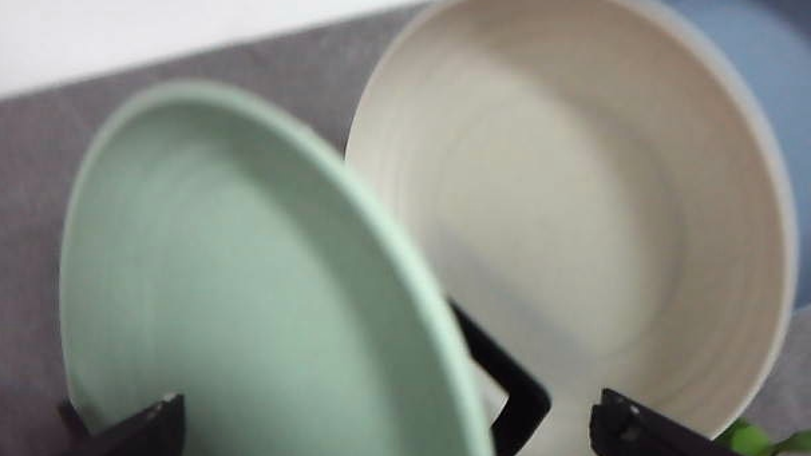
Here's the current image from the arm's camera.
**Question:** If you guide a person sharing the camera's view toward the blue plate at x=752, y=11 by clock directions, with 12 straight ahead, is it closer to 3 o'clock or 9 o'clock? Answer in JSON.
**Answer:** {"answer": "3 o'clock"}

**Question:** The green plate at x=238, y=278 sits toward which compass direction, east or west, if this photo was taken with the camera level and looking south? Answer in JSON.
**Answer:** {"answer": "east"}

